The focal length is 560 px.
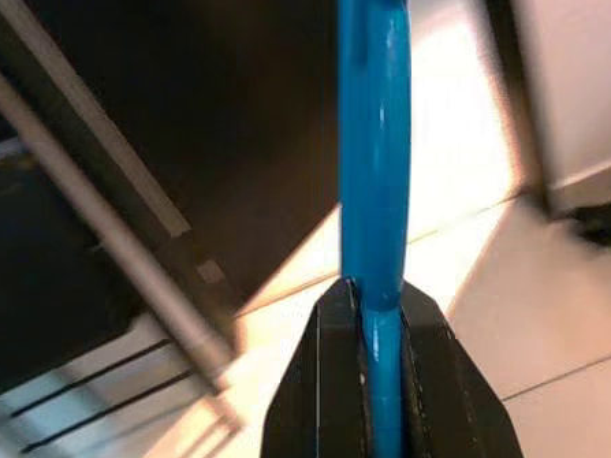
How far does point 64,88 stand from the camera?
982mm

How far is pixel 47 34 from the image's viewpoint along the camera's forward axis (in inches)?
36.97

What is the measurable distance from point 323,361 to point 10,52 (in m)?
1.008

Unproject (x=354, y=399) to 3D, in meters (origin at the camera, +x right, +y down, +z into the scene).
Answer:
(0.006, 0.022, 0.071)

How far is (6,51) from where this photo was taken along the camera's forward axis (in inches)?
35.52

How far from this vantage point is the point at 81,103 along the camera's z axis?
101.0 cm

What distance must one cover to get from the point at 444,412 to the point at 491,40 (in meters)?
1.013

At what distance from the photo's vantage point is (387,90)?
0.073m

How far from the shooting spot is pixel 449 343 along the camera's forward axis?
80mm

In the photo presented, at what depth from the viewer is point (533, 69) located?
988 mm

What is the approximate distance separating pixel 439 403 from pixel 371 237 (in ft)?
0.080

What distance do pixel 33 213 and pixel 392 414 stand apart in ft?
3.216

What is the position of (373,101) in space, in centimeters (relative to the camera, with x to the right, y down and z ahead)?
(0.9, -1.7, 7.4)

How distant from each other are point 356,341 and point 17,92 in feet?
3.321

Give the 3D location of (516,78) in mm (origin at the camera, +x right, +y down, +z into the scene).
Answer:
(388, -278, 1001)

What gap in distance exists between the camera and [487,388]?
0.249 ft

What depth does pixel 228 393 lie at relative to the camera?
1.127 m
